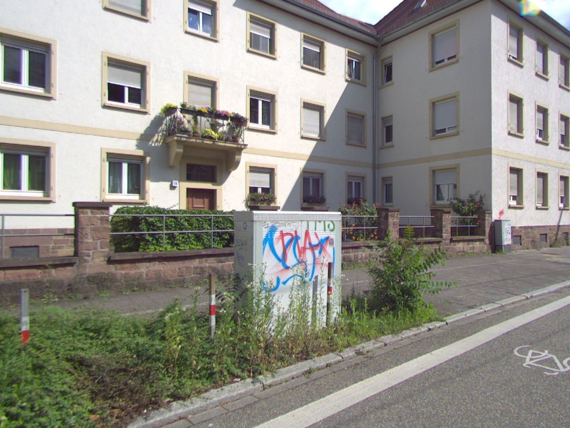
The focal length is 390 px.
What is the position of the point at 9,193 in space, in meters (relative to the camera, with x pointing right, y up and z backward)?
(-7.88, 0.56, -11.50)

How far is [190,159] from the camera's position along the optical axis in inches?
567

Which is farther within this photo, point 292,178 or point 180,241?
point 292,178

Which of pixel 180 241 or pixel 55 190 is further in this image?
pixel 55 190

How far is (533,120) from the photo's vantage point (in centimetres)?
1728

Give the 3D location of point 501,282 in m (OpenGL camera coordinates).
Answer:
(4.90, -1.49, -8.74)

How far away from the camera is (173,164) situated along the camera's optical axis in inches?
546

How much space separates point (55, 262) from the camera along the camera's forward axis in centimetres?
669

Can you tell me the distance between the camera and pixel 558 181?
62.0 ft

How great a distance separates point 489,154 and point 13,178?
16522 mm

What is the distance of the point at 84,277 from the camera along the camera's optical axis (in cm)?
692

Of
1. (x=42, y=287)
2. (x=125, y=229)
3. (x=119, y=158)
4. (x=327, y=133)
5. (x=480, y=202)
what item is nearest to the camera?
(x=42, y=287)

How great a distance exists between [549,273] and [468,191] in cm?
640

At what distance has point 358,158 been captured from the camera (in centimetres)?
1936

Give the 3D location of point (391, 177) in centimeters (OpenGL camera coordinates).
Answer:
(542, 176, -1969)

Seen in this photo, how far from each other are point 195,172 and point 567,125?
19.0 meters

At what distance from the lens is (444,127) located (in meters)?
20.4

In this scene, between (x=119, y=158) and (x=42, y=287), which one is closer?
(x=42, y=287)

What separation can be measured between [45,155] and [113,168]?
195cm

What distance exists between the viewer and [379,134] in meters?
20.1

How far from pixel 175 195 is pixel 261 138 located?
4279 millimetres

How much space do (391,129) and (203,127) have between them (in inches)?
419

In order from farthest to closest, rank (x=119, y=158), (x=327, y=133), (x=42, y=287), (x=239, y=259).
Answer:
(x=327, y=133)
(x=119, y=158)
(x=42, y=287)
(x=239, y=259)
